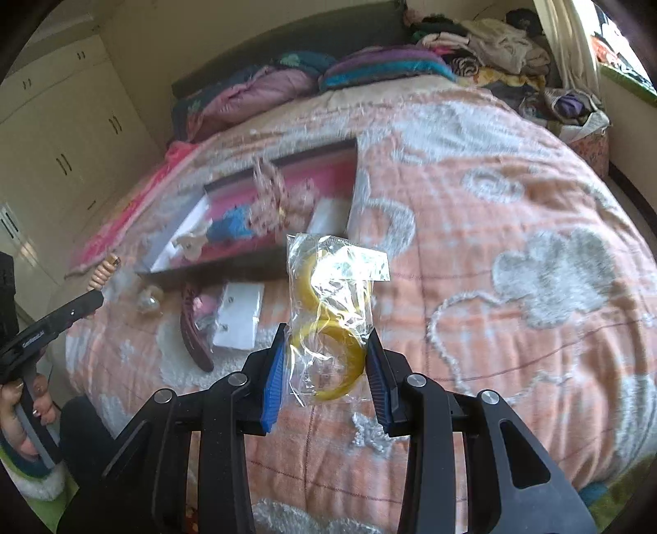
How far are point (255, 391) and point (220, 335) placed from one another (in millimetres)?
145

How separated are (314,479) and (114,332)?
0.358m

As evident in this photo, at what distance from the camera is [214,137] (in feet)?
3.603

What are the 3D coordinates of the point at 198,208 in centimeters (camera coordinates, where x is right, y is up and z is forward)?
(-23.2, 11.1, 40.7)

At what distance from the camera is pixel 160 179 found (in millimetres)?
815

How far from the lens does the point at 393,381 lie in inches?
2.97

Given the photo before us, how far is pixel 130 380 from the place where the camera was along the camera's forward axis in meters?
0.213

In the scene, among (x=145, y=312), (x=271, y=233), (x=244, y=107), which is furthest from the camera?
(x=244, y=107)

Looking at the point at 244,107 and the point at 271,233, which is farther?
the point at 244,107

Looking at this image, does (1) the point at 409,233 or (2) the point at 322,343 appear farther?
(1) the point at 409,233

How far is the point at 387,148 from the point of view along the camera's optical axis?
359 mm

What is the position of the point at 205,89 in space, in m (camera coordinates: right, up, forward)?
(-0.729, 1.074, 1.093)

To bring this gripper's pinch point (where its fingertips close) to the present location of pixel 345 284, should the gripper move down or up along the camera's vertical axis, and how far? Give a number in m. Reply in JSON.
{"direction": "up", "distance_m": 0.029}

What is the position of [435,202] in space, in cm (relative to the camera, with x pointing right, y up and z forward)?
(11.2, 6.8, 23.5)

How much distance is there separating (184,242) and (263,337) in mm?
198

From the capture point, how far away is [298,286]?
0.125 meters

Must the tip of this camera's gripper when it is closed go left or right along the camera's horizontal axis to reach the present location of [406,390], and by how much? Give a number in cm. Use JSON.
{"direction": "right", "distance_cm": 2.4}

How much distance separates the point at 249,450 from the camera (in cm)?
14.0

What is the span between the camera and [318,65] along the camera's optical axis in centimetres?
99.4

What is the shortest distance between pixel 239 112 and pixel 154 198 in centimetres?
73.5

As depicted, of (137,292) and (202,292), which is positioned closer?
(202,292)

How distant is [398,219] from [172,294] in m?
0.282

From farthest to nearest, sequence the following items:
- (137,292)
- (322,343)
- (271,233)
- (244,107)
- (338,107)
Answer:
(244,107) > (338,107) > (137,292) > (271,233) > (322,343)

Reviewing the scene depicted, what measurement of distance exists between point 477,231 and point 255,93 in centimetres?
134.6

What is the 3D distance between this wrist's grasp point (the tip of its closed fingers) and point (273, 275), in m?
0.118

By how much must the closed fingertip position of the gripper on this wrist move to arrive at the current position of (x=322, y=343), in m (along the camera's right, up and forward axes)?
(-0.003, 0.003, -0.018)

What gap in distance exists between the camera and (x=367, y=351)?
0.103m
